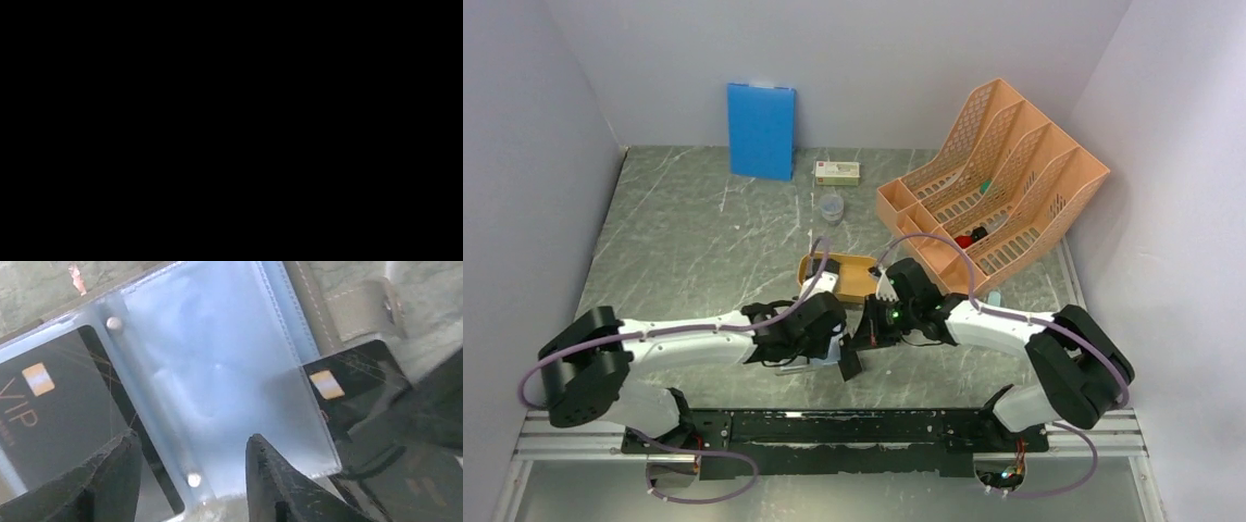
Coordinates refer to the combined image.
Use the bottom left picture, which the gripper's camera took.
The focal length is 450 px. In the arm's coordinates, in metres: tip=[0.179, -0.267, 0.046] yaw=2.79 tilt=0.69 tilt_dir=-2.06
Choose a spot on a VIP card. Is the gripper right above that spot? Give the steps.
VIP card: pixel (47, 409)
Going straight down, the gripper lands at: (187, 413)
Offset right in the image ≈ -0.054 m
Offset up in the image ≈ 0.004 m
Image right, in the arm's axes = (cos(yaw), sin(yaw)) = (cos(2.79), sin(2.79)) = (-0.939, 0.344)
Image up, in the arm's axes = (-sin(yaw), cos(yaw)) = (-0.344, -0.939)
Move = offset right · image right + offset up · image up = -0.054 · (-0.939, 0.344) + 0.004 · (-0.344, -0.939) = (0.049, -0.022) m
New position = tip + move = (0.179, -0.267) + (0.049, -0.022) = (0.228, -0.289) m
Length of the move = √(0.049² + (-0.022)²) = 0.054 m
Lined up (within 0.02 m)? 0.054 ≥ 0.02, so no
